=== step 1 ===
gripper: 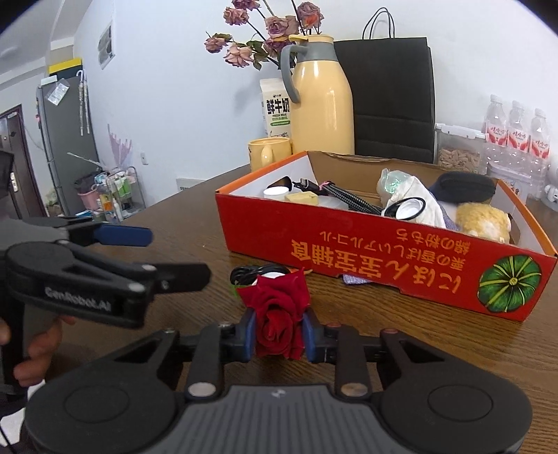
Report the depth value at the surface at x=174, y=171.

Around 130.6cm.

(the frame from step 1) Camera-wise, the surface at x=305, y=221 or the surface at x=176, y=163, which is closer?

The surface at x=305, y=221.

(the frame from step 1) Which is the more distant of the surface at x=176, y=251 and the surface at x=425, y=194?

The surface at x=176, y=251.

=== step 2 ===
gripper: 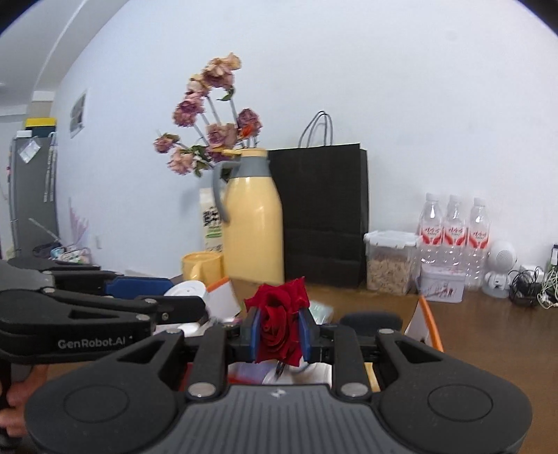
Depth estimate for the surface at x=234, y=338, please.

Around 10.1cm.

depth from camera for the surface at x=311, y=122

Around 60.9cm.

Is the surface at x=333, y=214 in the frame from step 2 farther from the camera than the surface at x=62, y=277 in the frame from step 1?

Yep.

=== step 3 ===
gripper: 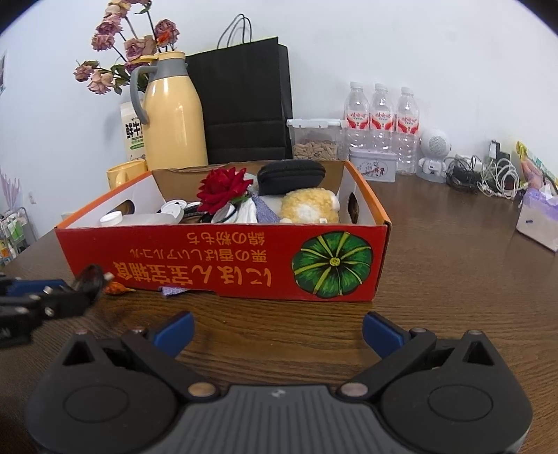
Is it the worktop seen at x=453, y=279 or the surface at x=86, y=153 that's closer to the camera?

The worktop seen at x=453, y=279.

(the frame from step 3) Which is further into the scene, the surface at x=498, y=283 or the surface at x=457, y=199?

The surface at x=457, y=199.

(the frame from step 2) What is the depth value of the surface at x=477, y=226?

Around 47.3cm.

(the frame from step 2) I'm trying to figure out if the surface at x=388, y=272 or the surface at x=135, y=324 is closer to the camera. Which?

The surface at x=135, y=324.

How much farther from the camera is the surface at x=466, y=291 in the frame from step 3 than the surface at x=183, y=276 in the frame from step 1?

5.8cm.

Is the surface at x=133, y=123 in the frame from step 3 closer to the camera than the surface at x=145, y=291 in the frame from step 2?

Nope.

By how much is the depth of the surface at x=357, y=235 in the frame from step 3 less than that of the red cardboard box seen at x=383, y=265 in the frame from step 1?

2.9cm.

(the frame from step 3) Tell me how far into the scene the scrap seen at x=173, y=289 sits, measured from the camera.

Around 21.5cm.

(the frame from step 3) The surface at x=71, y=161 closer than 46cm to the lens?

Nope.

